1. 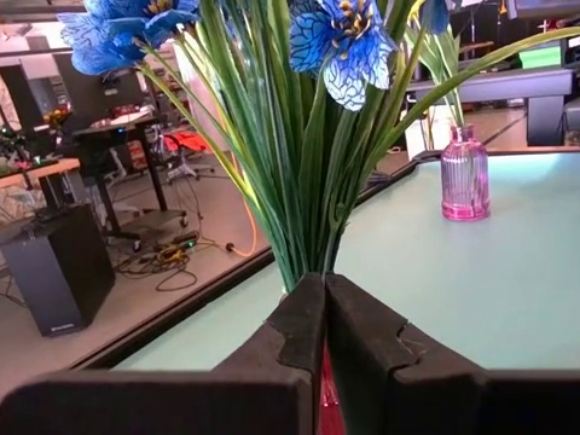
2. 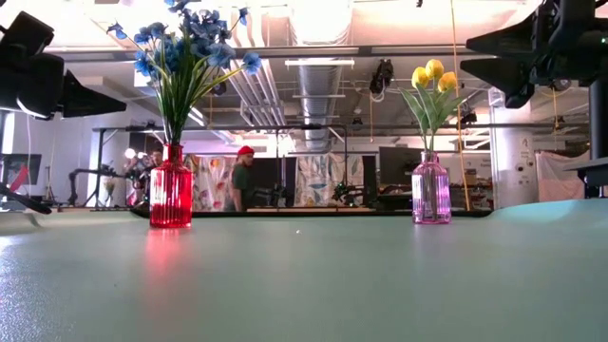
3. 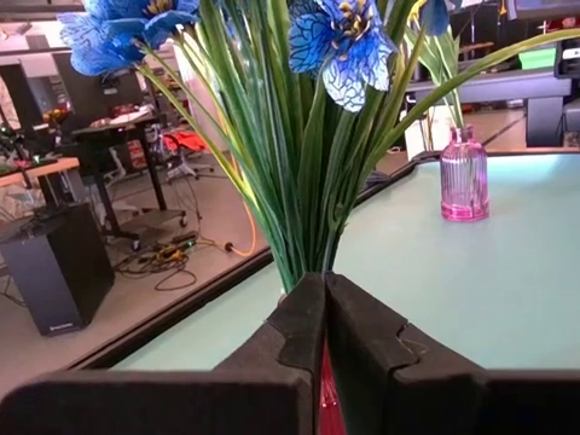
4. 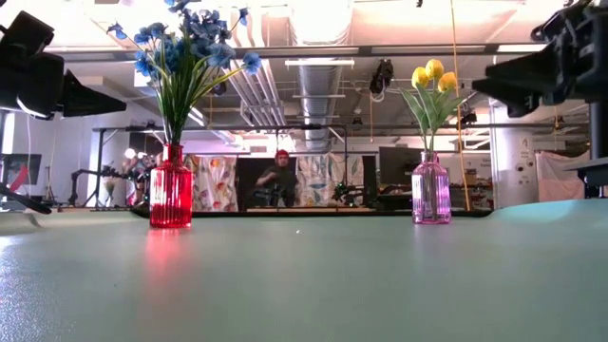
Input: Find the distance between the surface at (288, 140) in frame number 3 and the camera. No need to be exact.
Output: 149 millimeters.
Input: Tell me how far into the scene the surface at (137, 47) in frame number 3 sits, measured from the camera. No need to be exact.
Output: Maybe 138 millimeters.
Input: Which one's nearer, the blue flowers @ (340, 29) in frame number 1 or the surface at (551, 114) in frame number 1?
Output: Should be the blue flowers @ (340, 29) in frame number 1.
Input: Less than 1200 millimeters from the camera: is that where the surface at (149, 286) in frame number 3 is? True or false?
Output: False
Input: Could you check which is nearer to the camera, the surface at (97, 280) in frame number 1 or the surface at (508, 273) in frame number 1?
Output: The surface at (508, 273) in frame number 1, by the look of it.
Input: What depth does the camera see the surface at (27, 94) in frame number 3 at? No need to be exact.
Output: 2777 millimeters, roughly.
